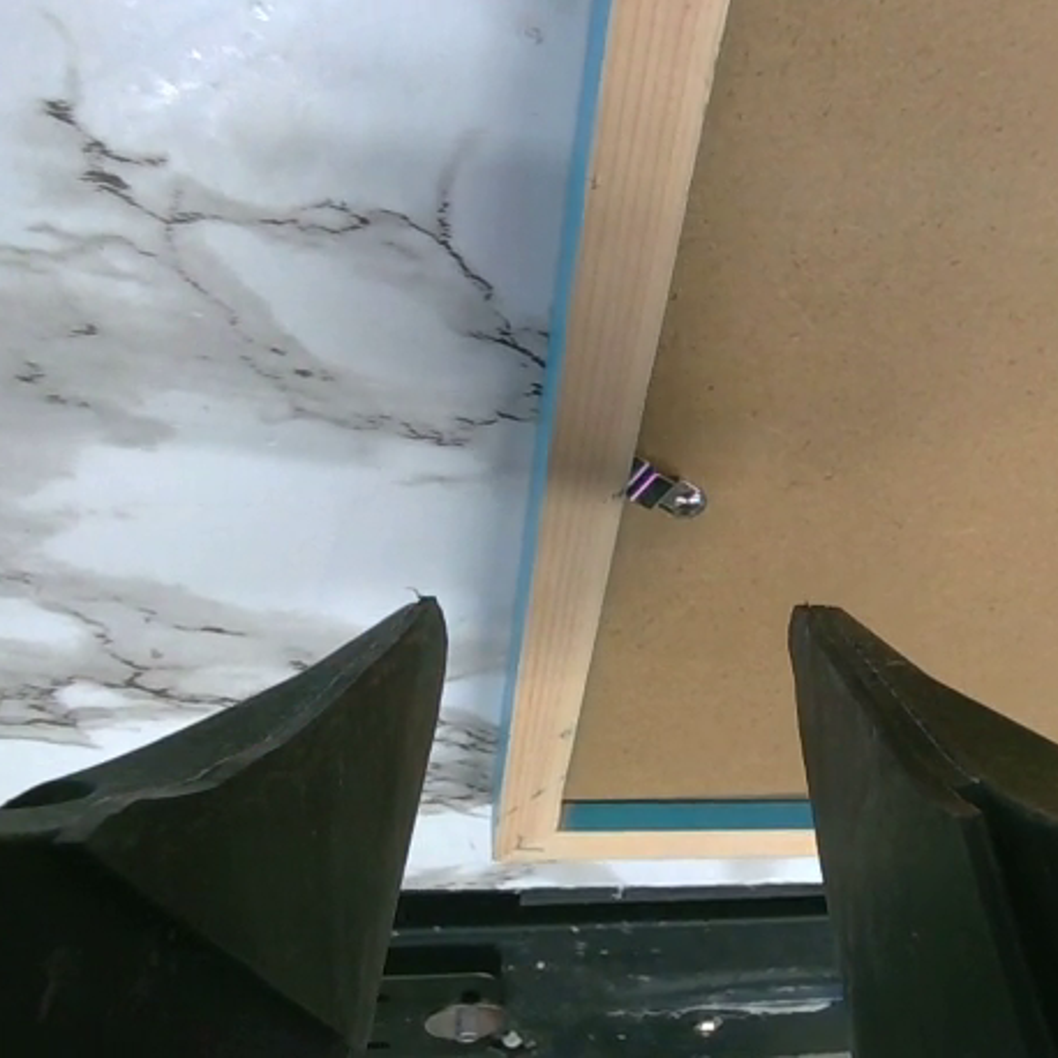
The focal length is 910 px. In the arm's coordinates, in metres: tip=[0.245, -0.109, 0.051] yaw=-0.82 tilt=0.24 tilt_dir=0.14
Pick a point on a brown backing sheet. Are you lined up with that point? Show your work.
Brown backing sheet: at (1024, 386)
Spot straight below the gripper: (608, 510)
Gap right in the picture ≈ 0.081 m
Gap up in the picture ≈ 0.018 m
Picture right, in the arm's axes = (cos(yaw), sin(yaw)) = (cos(-0.82), sin(-0.82)) = (0.682, -0.731)
Picture up, in the arm's axes = (-sin(yaw), cos(yaw)) = (0.731, 0.682)
Move = gap right · picture right + gap up · picture up = 0.081 · (0.682, -0.731) + 0.018 · (0.731, 0.682) = (0.068, -0.047) m
Target = tip + move = (0.245, -0.109) + (0.068, -0.047) = (0.313, -0.156) m
Distance to move = √(0.068² + (-0.047)²) = 0.083 m
Lined up (within 0.02 m)? 0.083 ≥ 0.02, so no
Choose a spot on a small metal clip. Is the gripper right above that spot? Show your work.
Small metal clip: at (654, 490)
Spot straight below the gripper: (608, 510)
Gap right in the picture ≈ 0.009 m
Gap up in the picture ≈ 0.001 m
Picture right, in the arm's axes = (cos(yaw), sin(yaw)) = (cos(-0.82), sin(-0.82)) = (0.682, -0.731)
Picture up, in the arm's axes = (-sin(yaw), cos(yaw)) = (0.731, 0.682)
Move = gap right · picture right + gap up · picture up = 0.009 · (0.682, -0.731) + 0.001 · (0.731, 0.682) = (0.007, -0.006) m
Target = tip + move = (0.245, -0.109) + (0.007, -0.006) = (0.252, -0.115) m
Distance to move = √(0.007² + (-0.006)²) = 0.009 m
Lined up (within 0.02 m)? 0.009 < 0.02, so yes
